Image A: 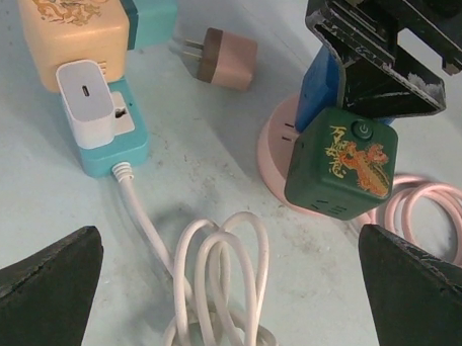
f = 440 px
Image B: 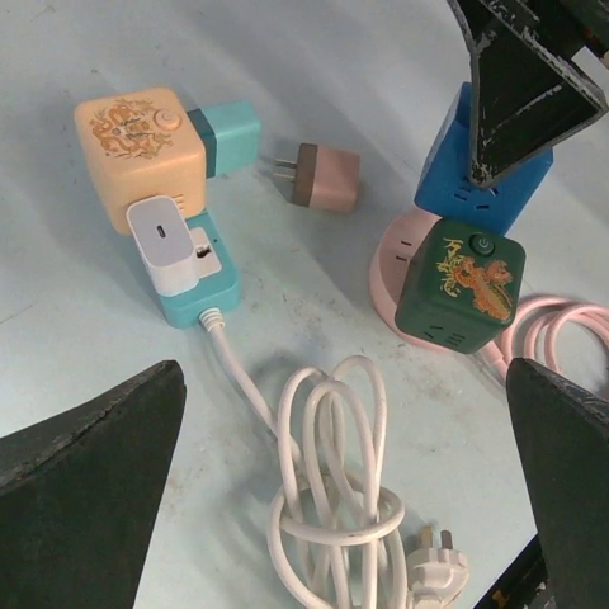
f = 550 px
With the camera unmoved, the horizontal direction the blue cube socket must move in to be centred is left.
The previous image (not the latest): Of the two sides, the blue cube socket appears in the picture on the left.
